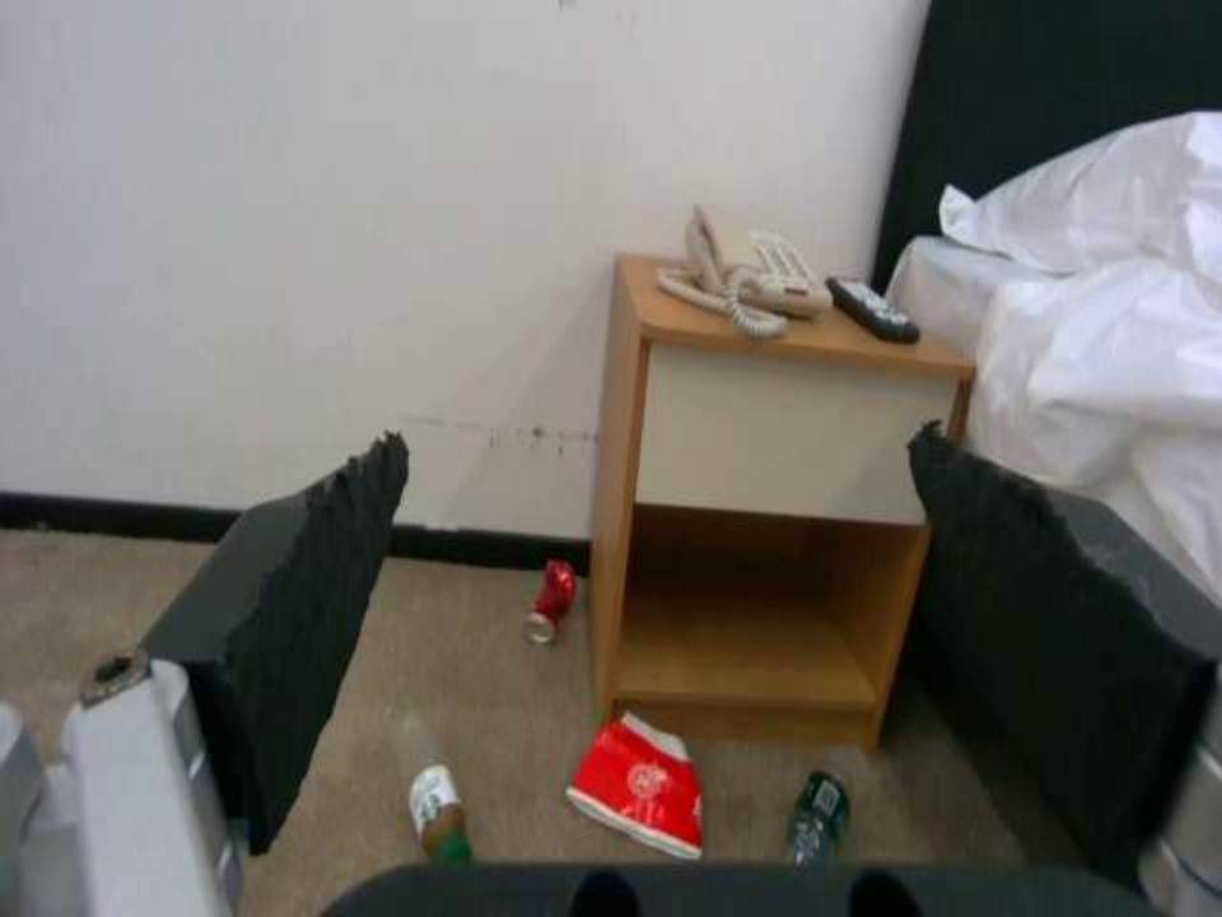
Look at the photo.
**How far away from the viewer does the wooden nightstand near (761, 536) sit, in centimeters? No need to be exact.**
113 centimeters

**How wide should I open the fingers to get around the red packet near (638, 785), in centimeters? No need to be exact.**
15 centimeters

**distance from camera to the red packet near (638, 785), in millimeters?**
797 millimeters

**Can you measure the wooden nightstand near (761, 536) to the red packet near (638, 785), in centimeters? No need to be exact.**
46 centimeters

